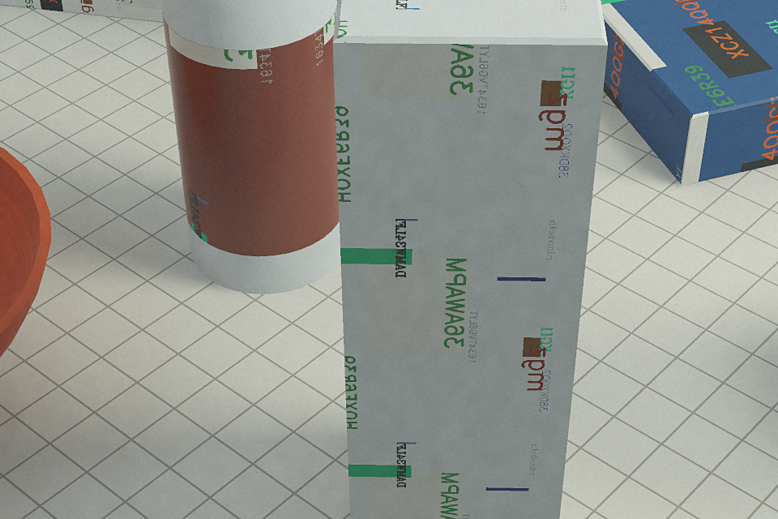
| camera-to-spot at (515, 379) distance | 11 inches |
| direct distance the spot at (208, 140)–the spot at (692, 94) | 6 inches |
| the spot at (211, 371) ↔ the spot at (515, 379) distance | 7 inches |
